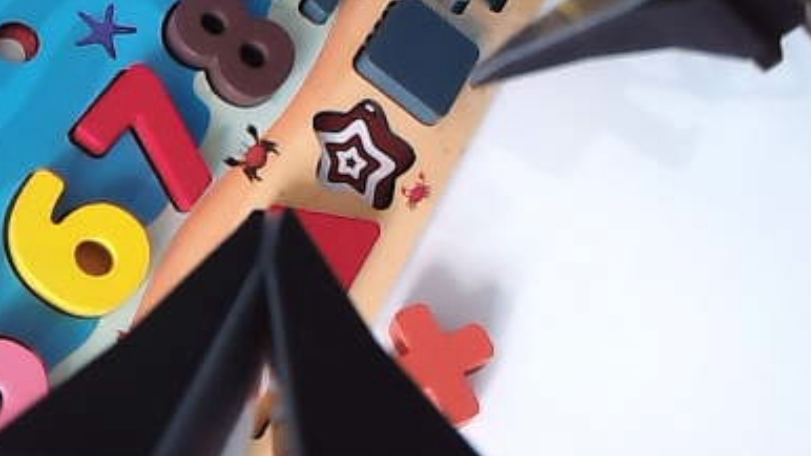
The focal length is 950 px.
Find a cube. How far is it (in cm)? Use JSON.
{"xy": [419, 55], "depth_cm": 32.8}
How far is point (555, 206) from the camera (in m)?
0.333
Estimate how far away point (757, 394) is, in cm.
30.8
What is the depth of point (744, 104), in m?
0.370
